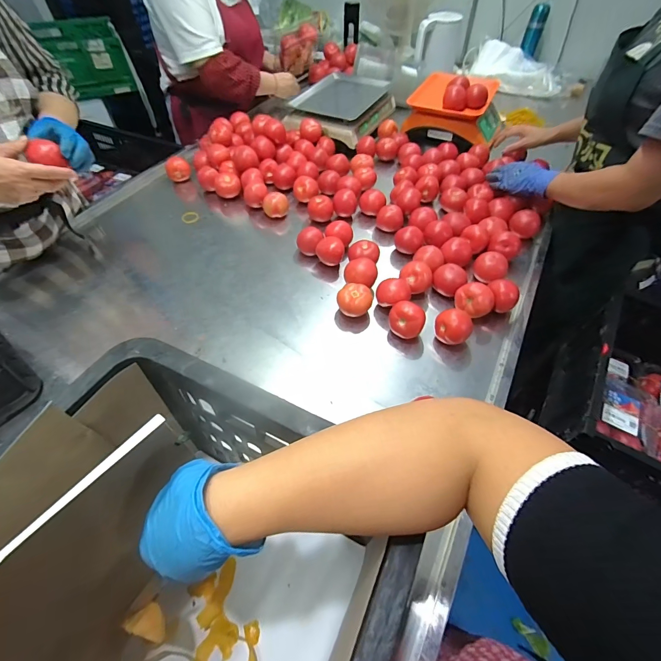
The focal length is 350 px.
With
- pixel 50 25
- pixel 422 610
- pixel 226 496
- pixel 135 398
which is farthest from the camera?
pixel 50 25

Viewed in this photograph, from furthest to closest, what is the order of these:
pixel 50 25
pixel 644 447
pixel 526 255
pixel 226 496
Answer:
1. pixel 50 25
2. pixel 526 255
3. pixel 644 447
4. pixel 226 496

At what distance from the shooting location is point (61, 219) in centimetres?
80.1

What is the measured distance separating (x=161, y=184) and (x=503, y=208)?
35.61 inches

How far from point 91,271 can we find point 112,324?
0.148 metres

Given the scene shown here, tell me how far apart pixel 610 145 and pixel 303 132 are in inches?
29.47

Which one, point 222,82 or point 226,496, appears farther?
point 222,82

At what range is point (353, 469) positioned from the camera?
23.3cm

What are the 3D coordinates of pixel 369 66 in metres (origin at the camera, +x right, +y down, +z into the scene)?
(0.134, -0.906, 1.190)

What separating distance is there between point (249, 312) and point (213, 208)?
1.512 ft

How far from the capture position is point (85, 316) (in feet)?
2.961

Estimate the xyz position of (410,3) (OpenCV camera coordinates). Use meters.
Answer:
(0.305, -1.252, 1.327)

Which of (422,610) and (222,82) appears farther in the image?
(222,82)

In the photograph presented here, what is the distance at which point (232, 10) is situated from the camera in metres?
1.056

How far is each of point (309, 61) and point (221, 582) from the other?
1563mm

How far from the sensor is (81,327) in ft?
2.928

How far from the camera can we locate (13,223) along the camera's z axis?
2.342ft

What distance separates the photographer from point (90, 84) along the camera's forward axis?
5.231ft

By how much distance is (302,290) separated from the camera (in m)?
0.752

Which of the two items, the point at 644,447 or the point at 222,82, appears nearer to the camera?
the point at 644,447

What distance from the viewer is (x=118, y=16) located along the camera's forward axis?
6.232 feet

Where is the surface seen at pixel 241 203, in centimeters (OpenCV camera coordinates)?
(-25.0, -35.7, 97.2)

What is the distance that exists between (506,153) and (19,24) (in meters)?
1.171
